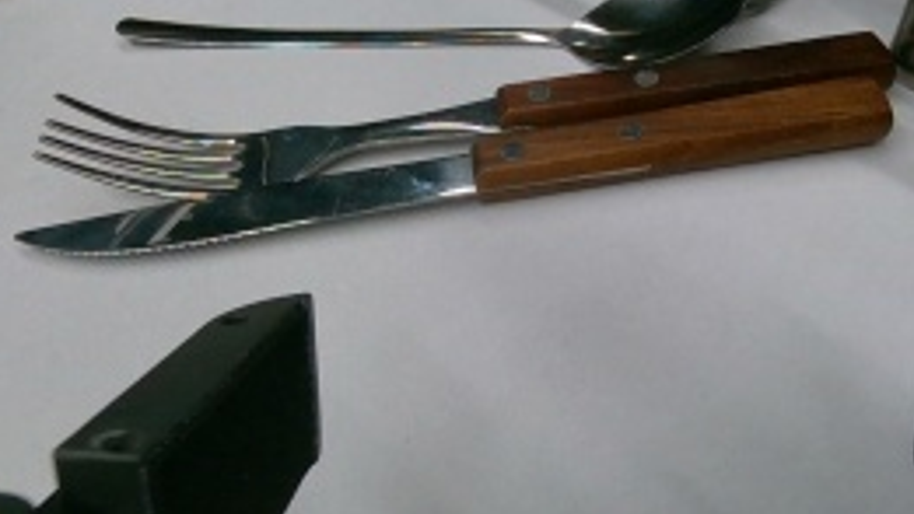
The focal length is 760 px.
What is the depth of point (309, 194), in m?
0.173
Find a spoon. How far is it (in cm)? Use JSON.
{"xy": [670, 12], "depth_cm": 19.4}
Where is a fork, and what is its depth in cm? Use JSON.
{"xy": [159, 162], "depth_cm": 19.0}
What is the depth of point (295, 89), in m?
0.205
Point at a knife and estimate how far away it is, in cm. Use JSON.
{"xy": [835, 113], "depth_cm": 17.1}
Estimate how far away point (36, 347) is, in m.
0.159
